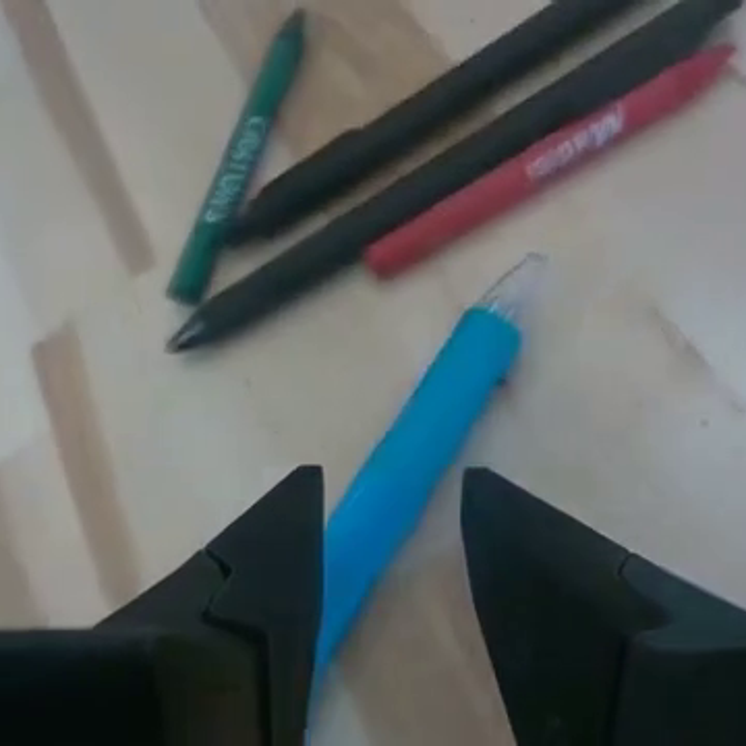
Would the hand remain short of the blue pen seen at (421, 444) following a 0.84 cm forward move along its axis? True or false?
True.
